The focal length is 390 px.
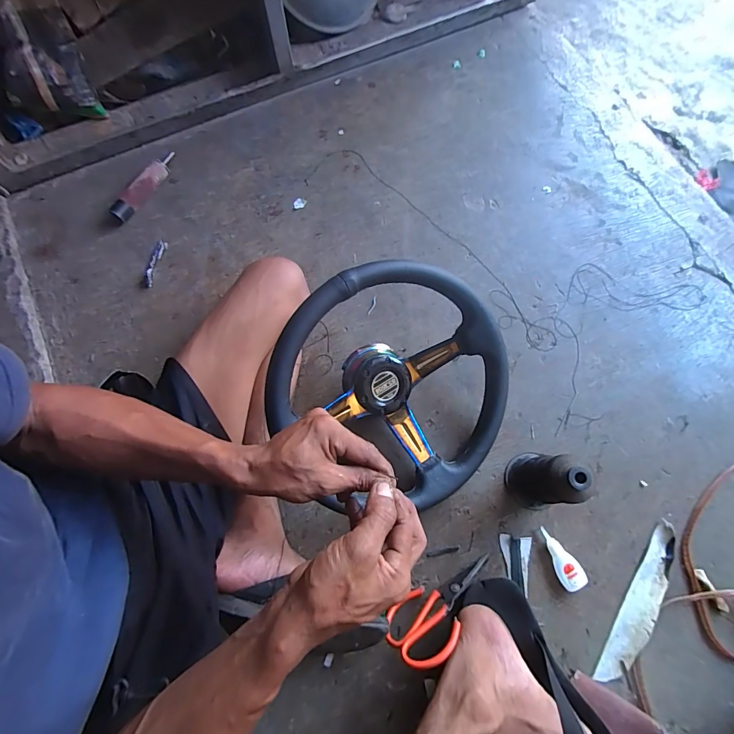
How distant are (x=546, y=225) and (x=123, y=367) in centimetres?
79.7

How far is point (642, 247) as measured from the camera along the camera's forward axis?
0.706 m

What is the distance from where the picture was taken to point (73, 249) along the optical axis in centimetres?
70.7

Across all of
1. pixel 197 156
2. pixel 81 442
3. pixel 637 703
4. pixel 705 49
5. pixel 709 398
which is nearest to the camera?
pixel 81 442

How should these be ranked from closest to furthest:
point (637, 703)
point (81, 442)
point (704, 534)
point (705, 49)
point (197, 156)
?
1. point (81, 442)
2. point (637, 703)
3. point (704, 534)
4. point (197, 156)
5. point (705, 49)

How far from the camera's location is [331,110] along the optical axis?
81.2 centimetres

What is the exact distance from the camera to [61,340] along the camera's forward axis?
0.669 meters

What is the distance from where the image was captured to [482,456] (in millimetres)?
563

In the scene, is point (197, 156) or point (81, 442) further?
point (197, 156)

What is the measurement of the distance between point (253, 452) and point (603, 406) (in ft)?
1.790

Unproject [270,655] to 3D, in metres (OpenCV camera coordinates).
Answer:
(-0.067, 0.202, 0.272)

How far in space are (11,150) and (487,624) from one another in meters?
1.115

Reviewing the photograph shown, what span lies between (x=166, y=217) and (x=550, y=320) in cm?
72.0

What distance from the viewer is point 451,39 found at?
2.853 ft

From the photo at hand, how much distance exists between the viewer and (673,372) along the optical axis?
631 mm

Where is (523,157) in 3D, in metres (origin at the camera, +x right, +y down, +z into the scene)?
(0.312, -0.418, 0.775)

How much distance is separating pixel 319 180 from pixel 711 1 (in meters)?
1.340

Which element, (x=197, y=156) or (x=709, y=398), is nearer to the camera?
(x=709, y=398)

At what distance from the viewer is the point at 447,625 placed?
1.594 feet

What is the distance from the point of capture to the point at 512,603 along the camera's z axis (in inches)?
19.90

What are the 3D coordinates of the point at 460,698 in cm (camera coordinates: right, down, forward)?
(10.2, 36.0, 42.1)

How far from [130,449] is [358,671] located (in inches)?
16.74

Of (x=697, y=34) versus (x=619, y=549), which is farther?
(x=697, y=34)
